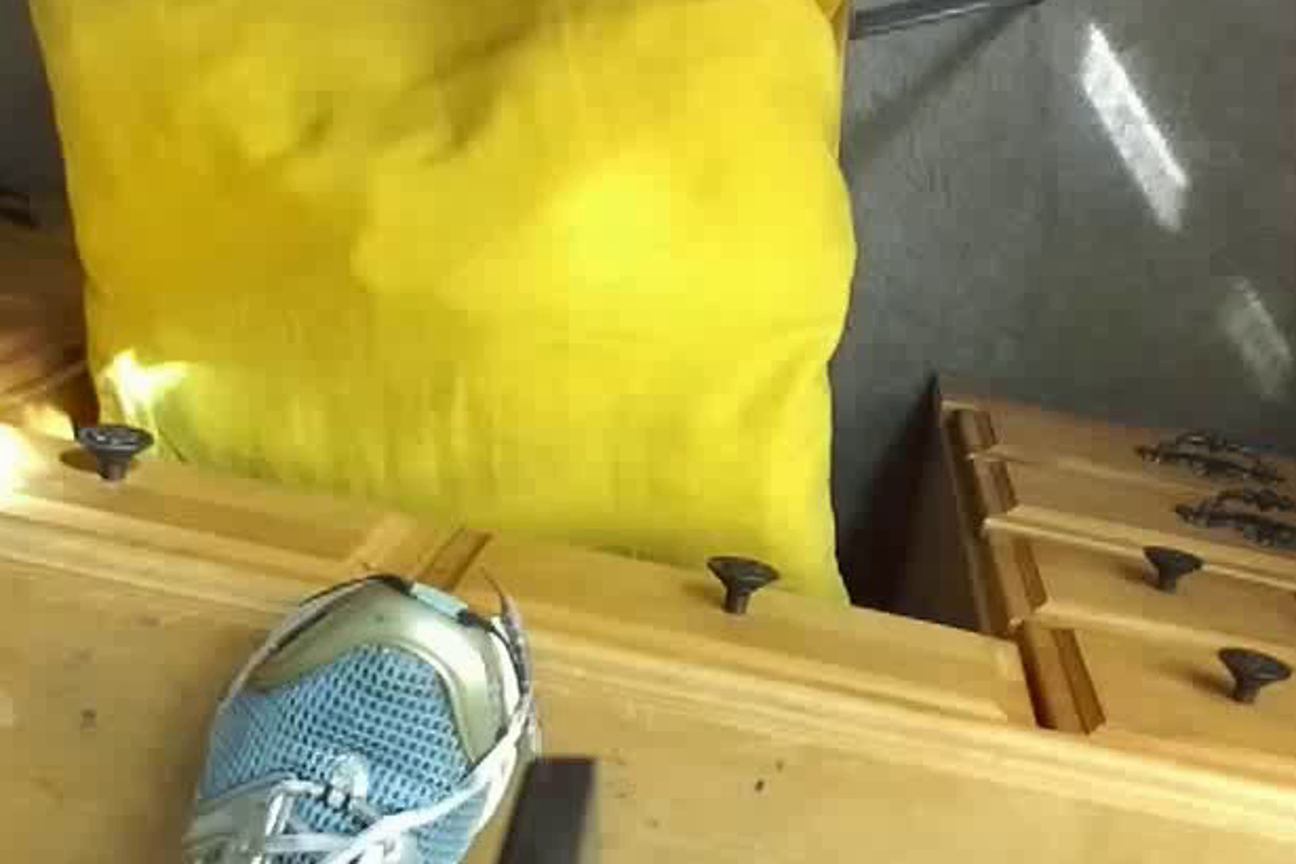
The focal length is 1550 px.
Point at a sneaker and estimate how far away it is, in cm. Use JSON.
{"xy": [371, 734], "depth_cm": 51.3}
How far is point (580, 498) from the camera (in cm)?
77.9
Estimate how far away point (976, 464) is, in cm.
98.3
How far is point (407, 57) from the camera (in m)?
0.719
